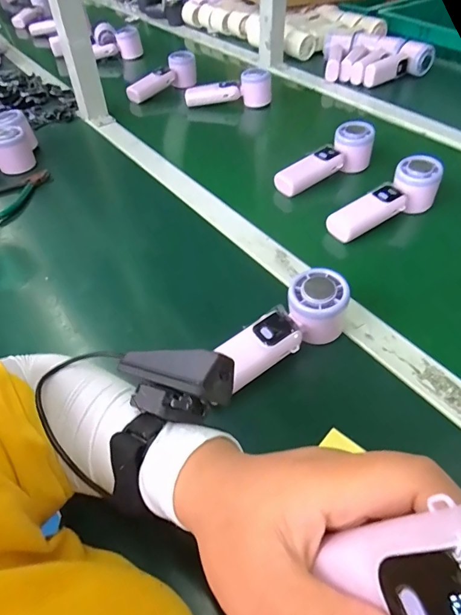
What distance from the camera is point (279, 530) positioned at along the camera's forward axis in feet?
0.497

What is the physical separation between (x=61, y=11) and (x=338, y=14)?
747 millimetres

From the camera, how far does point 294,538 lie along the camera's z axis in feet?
0.498

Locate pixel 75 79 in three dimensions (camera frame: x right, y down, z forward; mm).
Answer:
(-299, -439, 793)

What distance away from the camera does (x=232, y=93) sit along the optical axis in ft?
2.636

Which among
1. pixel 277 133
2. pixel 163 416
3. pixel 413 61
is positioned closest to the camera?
pixel 163 416

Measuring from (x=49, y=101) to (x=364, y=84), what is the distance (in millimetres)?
649

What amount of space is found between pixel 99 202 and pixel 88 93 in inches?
11.65

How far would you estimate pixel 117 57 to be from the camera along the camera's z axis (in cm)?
104.0

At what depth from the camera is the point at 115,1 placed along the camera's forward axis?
56.85 inches

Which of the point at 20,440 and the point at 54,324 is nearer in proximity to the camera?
the point at 20,440

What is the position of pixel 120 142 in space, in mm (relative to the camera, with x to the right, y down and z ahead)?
(-196, -292, 730)

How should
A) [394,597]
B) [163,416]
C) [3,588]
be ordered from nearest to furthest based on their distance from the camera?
[394,597] < [3,588] < [163,416]

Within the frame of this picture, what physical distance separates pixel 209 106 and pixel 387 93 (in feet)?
1.281

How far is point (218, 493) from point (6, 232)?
52.2cm

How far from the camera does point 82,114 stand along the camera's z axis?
0.824 meters

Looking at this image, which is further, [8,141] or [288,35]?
[288,35]

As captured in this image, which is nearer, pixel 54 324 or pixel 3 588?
pixel 3 588

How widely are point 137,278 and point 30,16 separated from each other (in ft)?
3.747

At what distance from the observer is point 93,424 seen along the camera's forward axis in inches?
10.16

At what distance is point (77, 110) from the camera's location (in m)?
0.818

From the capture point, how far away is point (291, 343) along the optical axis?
0.377m

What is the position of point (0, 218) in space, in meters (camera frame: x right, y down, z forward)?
(-0.319, -0.123, 0.570)
